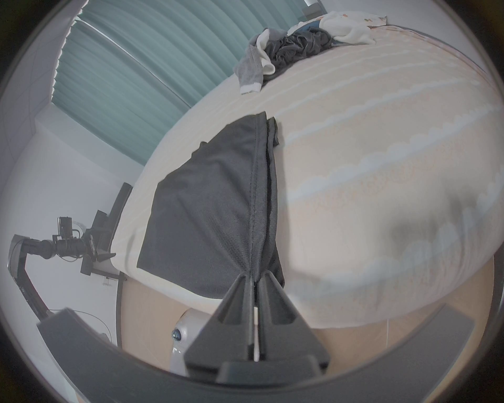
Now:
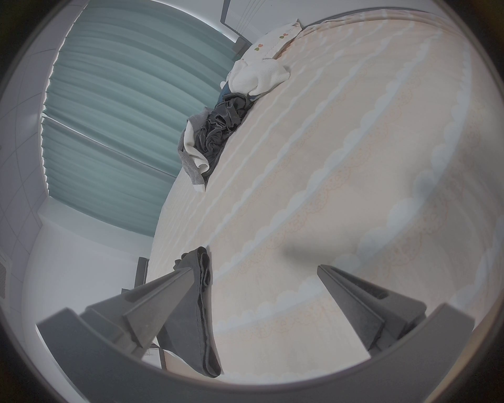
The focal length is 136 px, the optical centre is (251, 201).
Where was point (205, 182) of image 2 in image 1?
[263, 83]
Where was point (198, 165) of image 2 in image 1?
[263, 65]
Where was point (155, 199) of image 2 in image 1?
[160, 126]
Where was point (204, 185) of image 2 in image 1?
[261, 85]
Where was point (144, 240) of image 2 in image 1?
[134, 166]
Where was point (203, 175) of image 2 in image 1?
[264, 76]
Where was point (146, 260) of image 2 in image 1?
[130, 186]
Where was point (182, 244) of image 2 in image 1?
[206, 138]
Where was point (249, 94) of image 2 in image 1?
[334, 37]
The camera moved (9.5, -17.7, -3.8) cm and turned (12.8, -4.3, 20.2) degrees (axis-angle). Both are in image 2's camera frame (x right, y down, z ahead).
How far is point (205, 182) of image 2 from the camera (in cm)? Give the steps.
In image 1: (263, 83)
Lens distortion: too large to triangulate
Depth ~ 39.3 cm
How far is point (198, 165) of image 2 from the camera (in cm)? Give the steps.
In image 1: (263, 65)
Lens distortion: too large to triangulate
Depth ~ 36.6 cm
